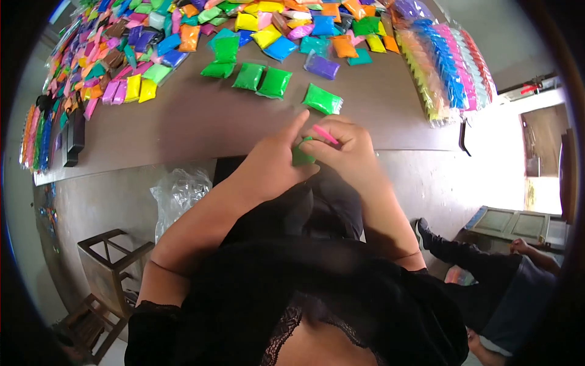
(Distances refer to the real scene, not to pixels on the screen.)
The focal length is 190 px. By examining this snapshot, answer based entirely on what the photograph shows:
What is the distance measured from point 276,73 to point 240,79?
71mm

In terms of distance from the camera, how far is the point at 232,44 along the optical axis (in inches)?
11.70

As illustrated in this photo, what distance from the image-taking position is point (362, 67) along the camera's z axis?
0.359 metres

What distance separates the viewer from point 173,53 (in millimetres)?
296

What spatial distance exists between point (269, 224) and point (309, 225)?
0.070 meters

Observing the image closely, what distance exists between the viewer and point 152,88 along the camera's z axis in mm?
298

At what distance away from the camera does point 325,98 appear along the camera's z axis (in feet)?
1.108

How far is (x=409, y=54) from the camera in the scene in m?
0.354

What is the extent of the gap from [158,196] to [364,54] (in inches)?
30.36

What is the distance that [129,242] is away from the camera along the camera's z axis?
33.43 inches

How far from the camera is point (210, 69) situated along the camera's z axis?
0.985 feet

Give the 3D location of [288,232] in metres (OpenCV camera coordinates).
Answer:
(-0.002, 0.088, 0.289)

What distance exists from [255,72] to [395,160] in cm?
107.1

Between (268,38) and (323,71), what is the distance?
0.143 meters

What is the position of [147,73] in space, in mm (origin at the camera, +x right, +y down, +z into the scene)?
(-324, -237, 285)

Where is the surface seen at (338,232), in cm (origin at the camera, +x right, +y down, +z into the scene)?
(8.9, 10.1, 32.1)

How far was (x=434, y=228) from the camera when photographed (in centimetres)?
115.7

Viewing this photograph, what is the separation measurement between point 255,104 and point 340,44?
0.230 m
